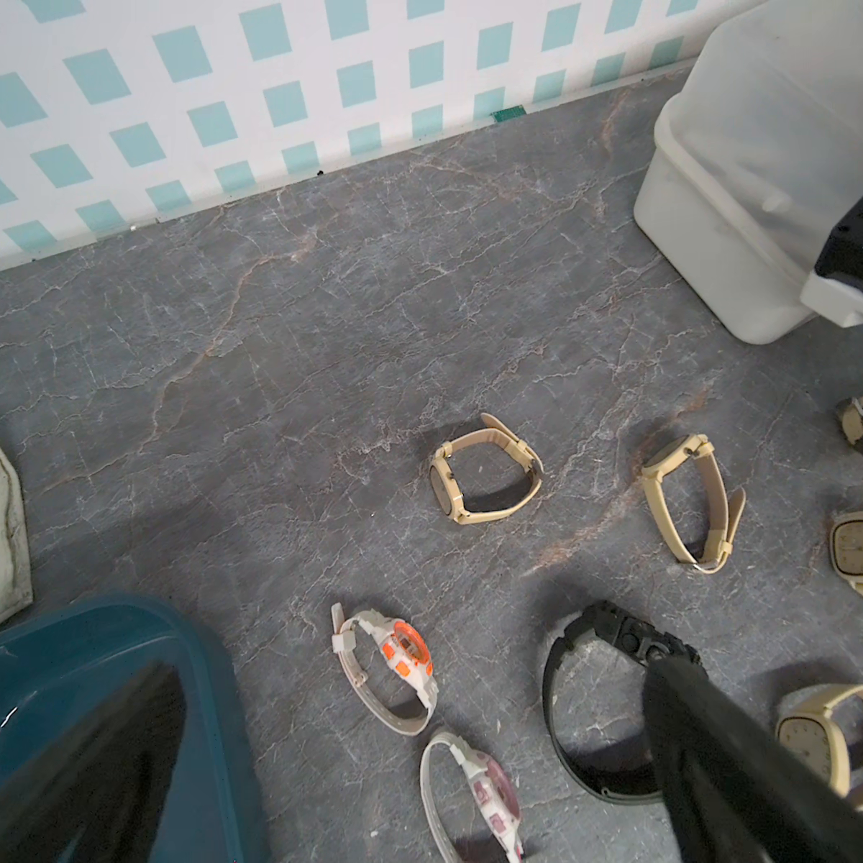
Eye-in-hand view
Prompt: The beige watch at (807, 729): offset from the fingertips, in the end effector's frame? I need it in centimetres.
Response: right 19.7, down 14.6 and forward 8.3

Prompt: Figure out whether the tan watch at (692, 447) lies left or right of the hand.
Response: right

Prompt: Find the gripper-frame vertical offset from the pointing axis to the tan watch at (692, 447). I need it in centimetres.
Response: down 5.0

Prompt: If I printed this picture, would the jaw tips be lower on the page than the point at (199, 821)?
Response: no

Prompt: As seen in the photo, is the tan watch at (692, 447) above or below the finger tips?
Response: above

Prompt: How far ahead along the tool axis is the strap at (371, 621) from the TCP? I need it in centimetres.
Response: 12.4

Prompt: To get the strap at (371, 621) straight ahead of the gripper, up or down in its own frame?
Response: down

